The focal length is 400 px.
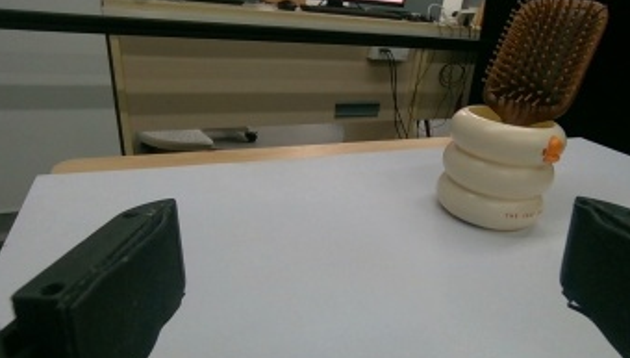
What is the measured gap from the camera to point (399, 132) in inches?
71.56

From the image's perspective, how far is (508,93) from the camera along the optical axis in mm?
367

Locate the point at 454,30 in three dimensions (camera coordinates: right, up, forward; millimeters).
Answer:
(549, 580, 1570)

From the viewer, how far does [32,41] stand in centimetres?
115.4

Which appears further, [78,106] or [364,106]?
[364,106]

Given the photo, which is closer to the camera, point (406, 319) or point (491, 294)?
point (406, 319)

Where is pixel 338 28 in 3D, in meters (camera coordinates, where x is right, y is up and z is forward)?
(0.082, 0.524, 1.419)

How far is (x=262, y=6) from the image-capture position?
1.536m

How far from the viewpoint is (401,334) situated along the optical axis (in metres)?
0.241

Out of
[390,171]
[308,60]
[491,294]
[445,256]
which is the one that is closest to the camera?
[491,294]

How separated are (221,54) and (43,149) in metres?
0.634

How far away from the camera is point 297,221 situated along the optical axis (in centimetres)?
35.7

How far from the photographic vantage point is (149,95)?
1.378m

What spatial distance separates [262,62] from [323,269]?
1293 mm

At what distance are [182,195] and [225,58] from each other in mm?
1139

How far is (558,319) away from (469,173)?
0.460 ft

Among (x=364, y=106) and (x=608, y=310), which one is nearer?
(x=608, y=310)

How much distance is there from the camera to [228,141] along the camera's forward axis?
220.5 centimetres

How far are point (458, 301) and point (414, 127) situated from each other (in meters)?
1.613

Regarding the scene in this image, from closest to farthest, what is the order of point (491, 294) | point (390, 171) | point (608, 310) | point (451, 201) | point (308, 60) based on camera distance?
point (608, 310)
point (491, 294)
point (451, 201)
point (390, 171)
point (308, 60)

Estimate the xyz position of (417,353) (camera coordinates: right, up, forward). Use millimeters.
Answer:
(60, -101, 229)

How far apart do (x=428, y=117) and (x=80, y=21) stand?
1.365 meters

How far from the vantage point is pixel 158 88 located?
1377mm
